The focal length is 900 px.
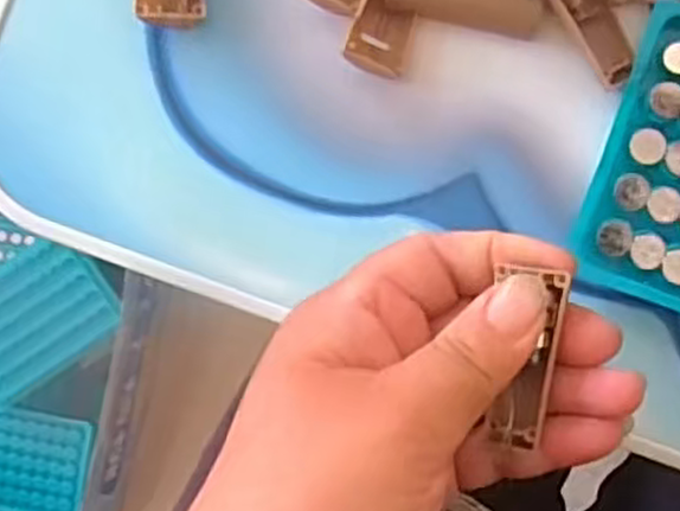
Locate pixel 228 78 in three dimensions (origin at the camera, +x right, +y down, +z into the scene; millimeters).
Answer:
(-36, -58, 306)

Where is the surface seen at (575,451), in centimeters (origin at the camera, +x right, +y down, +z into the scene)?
(6.5, 5.4, 23.9)

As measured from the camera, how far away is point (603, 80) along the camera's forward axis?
0.285 meters

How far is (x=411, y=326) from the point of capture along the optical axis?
23.8 cm

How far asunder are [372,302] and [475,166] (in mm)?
81

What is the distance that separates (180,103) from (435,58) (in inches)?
3.33

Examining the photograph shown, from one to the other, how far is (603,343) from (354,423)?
0.074 metres

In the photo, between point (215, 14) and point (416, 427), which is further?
point (215, 14)

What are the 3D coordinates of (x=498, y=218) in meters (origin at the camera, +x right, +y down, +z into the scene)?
(0.053, -0.012, 0.293)

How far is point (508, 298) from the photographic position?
8.99 inches

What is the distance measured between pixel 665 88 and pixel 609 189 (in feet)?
0.122

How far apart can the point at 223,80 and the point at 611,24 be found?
129 millimetres

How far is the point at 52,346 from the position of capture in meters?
0.736

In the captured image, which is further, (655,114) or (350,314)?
(655,114)

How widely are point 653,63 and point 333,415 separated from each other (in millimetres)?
163

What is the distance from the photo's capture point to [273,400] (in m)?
0.215

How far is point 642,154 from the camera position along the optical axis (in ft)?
0.927

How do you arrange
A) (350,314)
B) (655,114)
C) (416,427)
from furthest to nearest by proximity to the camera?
1. (655,114)
2. (350,314)
3. (416,427)

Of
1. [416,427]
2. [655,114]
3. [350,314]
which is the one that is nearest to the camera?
[416,427]

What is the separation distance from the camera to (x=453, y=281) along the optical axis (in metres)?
0.251

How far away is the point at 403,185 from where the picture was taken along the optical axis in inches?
11.69

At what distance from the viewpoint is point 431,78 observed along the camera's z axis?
0.295 m
